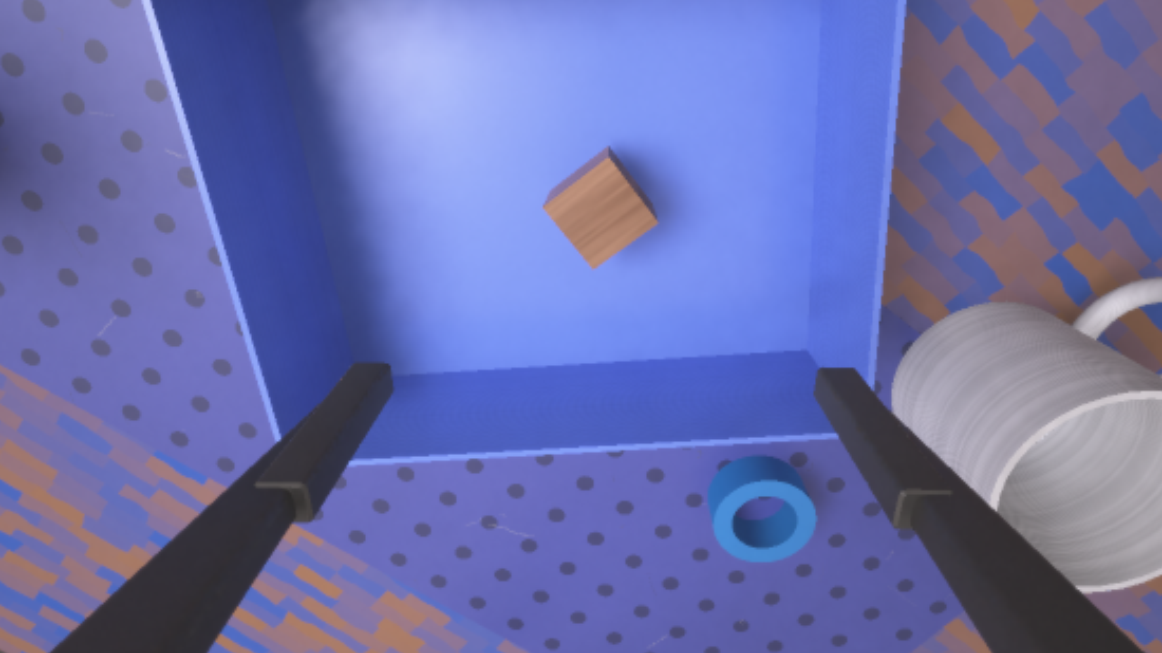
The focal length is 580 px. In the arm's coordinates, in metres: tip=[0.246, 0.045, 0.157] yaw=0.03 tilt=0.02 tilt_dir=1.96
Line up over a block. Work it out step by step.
Block: at (601, 208)
Spot straight below the gripper: (605, 241)
Gap right in the picture ≈ -0.003 m
Gap up in the picture ≈ 0.013 m
Picture right, in the arm's axes = (cos(yaw), sin(yaw)) = (cos(0.03), sin(0.03)) = (1.000, 0.030)
Picture up, in the arm's axes = (-sin(yaw), cos(yaw)) = (-0.030, 1.000)
Move = gap right * picture right + gap up * picture up = -0.003 * (1.000, 0.030) + 0.013 * (-0.030, 1.000) = (-0.003, 0.013) m
Target = tip + move = (0.246, 0.045) + (-0.003, 0.013) = (0.243, 0.058) m
Distance to move = sqrt((-0.003)^2 + 0.013^2) = 0.013 m
Lined up before the move (within 0.02 m)? 0.013 < 0.02, so yes
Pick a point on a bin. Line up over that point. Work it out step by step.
Bin: at (495, 89)
Spot straight below the gripper: (605, 241)
Gap right in the picture ≈ -0.045 m
Gap up in the picture ≈ 0.054 m
Picture right, in the arm's axes = (cos(yaw), sin(yaw)) = (cos(0.03), sin(0.03)) = (1.000, 0.030)
Picture up, in the arm's axes = (-sin(yaw), cos(yaw)) = (-0.030, 1.000)
Move = gap right * picture right + gap up * picture up = -0.045 * (1.000, 0.030) + 0.054 * (-0.030, 1.000) = (-0.047, 0.053) m
Target = tip + move = (0.246, 0.045) + (-0.047, 0.053) = (0.199, 0.098) m
Distance to move = sqrt((-0.047)^2 + 0.053^2) = 0.071 m
Lined up before the move (within 0.02 m)? 0.071 >= 0.02, so no
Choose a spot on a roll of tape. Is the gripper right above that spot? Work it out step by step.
Roll of tape: at (765, 531)
Spot straight below the gripper: (605, 241)
Gap right in the picture ≈ 0.084 m
Gap up in the picture ≈ -0.163 m
Picture right, in the arm's axes = (cos(yaw), sin(yaw)) = (cos(0.03), sin(0.03)) = (1.000, 0.030)
Picture up, in the arm's axes = (-sin(yaw), cos(yaw)) = (-0.030, 1.000)
Move = gap right * picture right + gap up * picture up = 0.084 * (1.000, 0.030) + (-0.163) * (-0.030, 1.000) = (0.089, -0.160) m
Target = tip + move = (0.246, 0.045) + (0.089, -0.160) = (0.335, -0.115) m
Distance to move = sqrt(0.089^2 + (-0.160)^2) = 0.183 m
Lined up (within 0.02 m)? 0.183 >= 0.02, so no
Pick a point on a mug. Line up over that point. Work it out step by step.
Mug: at (1101, 463)
Spot straight below the gripper: (605, 241)
Gap right in the picture ≈ 0.219 m
Gap up in the picture ≈ -0.101 m
Picture right, in the arm's axes = (cos(yaw), sin(yaw)) = (cos(0.03), sin(0.03)) = (1.000, 0.030)
Picture up, in the arm's axes = (-sin(yaw), cos(yaw)) = (-0.030, 1.000)
Move = gap right * picture right + gap up * picture up = 0.219 * (1.000, 0.030) + (-0.101) * (-0.030, 1.000) = (0.222, -0.094) m
Target = tip + move = (0.246, 0.045) + (0.222, -0.094) = (0.468, -0.049) m
Distance to move = sqrt(0.222^2 + (-0.094)^2) = 0.241 m
Lined up before the move (within 0.02 m)? 0.241 >= 0.02, so no
